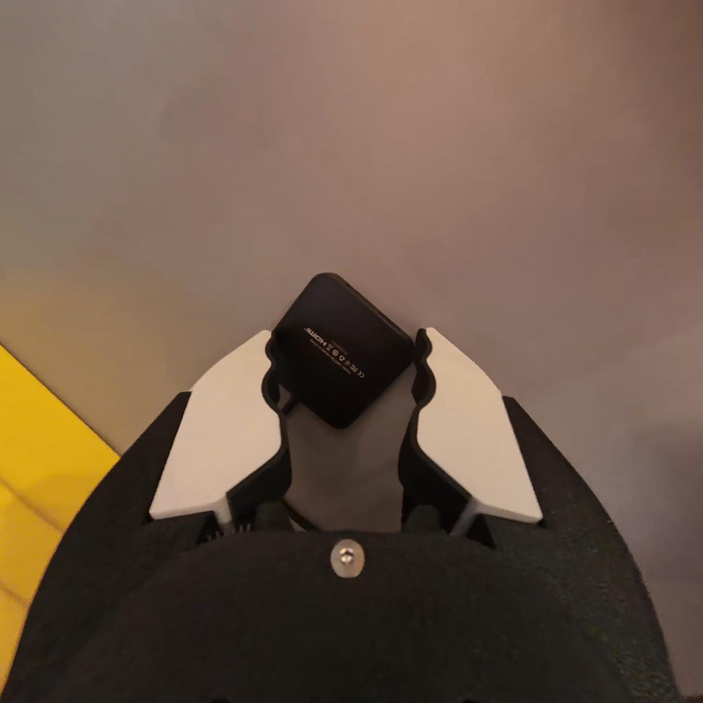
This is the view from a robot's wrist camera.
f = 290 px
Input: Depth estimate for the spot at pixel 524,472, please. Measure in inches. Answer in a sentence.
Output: The spot at pixel 524,472 is at a depth of 2.7 in.
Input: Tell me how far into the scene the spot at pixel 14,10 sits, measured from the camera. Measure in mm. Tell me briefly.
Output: The depth of the spot at pixel 14,10 is 134 mm.
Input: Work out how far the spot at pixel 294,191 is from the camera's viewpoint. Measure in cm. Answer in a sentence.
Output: Looking through the camera, the spot at pixel 294,191 is about 13.7 cm away.
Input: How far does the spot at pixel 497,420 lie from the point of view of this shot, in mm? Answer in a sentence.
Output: From the viewpoint of this photo, the spot at pixel 497,420 is 82 mm away.
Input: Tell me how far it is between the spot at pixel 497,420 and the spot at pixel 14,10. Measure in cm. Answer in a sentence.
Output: The spot at pixel 497,420 and the spot at pixel 14,10 sit about 26.5 cm from each other.
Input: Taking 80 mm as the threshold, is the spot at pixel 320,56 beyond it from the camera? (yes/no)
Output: Yes
